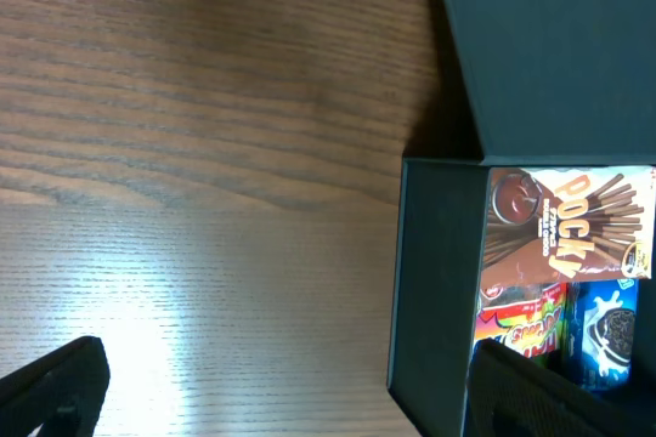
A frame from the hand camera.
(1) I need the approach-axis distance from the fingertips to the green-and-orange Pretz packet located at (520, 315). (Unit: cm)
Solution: 14.2cm
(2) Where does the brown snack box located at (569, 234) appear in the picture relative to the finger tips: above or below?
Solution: above
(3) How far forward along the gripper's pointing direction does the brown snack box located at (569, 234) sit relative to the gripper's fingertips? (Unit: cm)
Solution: 14.3cm
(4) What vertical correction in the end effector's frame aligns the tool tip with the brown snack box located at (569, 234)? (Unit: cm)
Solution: down by 4.3cm
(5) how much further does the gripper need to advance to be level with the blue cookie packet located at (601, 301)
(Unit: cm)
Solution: 15.6cm
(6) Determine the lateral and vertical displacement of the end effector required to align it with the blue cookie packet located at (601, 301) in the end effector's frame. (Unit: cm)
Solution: right by 22.8cm / down by 10.5cm
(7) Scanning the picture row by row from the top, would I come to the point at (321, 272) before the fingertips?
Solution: yes
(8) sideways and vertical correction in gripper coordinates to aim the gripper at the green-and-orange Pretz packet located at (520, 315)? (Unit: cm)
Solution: right by 16.2cm / down by 10.5cm
